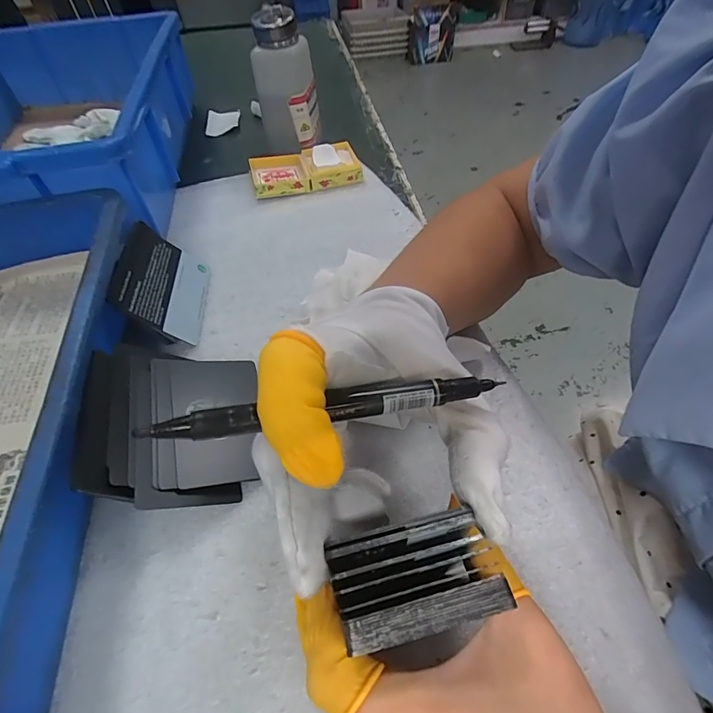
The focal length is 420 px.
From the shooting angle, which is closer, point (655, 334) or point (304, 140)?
point (655, 334)

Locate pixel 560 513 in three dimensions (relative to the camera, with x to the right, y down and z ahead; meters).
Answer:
(0.110, 0.084, 0.225)

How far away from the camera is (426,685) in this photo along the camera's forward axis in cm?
13.1

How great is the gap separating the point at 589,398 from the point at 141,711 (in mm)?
1178

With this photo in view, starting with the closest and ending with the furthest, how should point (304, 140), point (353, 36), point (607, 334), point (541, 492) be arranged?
point (541, 492)
point (304, 140)
point (607, 334)
point (353, 36)

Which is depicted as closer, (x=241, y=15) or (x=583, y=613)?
(x=583, y=613)

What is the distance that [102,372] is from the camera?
242 millimetres

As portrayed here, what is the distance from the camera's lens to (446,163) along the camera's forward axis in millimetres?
1848

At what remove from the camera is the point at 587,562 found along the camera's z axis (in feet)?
0.686

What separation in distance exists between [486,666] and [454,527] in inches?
1.73

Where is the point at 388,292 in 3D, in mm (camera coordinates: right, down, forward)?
(17, -34, 220)

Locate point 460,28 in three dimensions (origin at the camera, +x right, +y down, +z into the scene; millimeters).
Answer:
(555, -1747, 2206)

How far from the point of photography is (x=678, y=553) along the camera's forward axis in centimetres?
30.8

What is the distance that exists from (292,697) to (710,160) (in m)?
0.311

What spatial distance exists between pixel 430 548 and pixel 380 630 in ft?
0.094

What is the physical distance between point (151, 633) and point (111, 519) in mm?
62

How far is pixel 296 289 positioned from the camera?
0.332 meters

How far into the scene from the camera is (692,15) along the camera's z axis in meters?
0.194

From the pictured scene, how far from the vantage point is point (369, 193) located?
1.343 feet

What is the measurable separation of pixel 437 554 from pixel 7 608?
156mm

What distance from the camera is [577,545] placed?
21.5 cm

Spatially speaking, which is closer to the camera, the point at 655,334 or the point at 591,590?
the point at 591,590

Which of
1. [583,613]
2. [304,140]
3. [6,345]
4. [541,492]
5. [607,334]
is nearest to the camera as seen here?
[583,613]
